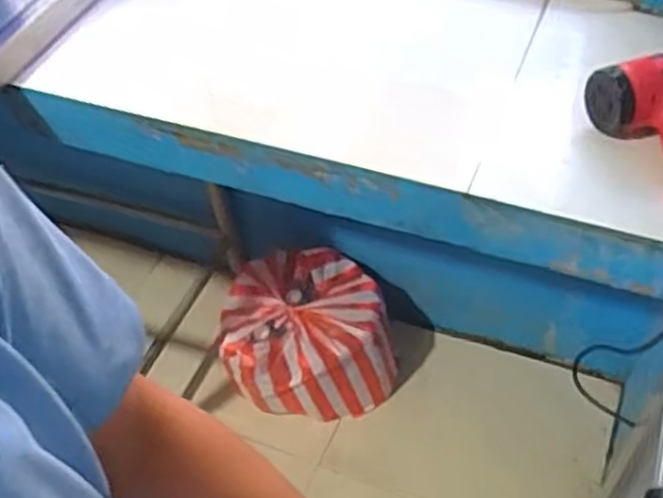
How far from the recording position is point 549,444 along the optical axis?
1.46 metres

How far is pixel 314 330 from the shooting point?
1.43 meters

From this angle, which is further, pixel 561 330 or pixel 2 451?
pixel 561 330

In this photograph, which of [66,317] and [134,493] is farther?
[134,493]

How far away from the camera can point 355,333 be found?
1.42m

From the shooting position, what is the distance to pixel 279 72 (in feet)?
4.10

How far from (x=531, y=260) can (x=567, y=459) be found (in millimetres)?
783

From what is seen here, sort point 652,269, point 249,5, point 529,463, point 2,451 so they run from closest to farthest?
point 2,451 → point 652,269 → point 249,5 → point 529,463

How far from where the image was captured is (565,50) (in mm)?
1020

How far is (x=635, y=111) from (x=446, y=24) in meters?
0.37

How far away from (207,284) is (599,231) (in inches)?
39.79

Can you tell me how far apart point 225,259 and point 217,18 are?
0.68 meters

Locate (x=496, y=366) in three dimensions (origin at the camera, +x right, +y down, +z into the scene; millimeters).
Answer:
(367, 261, 1599)

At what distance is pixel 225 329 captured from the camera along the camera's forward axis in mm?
1444

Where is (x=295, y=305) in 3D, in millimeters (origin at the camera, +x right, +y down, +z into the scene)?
(-71, 113, 1456)

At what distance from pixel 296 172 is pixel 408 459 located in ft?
2.90

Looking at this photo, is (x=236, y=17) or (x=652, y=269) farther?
(x=236, y=17)

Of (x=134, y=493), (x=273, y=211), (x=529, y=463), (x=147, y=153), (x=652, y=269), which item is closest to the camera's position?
(x=134, y=493)

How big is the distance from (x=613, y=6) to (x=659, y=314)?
63.9 centimetres

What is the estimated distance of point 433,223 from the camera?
2.709 ft

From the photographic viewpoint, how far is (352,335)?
4.663ft

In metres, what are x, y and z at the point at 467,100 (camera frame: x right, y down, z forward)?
(0.217, -0.233, 1.163)

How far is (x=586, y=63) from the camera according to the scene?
3.389 feet
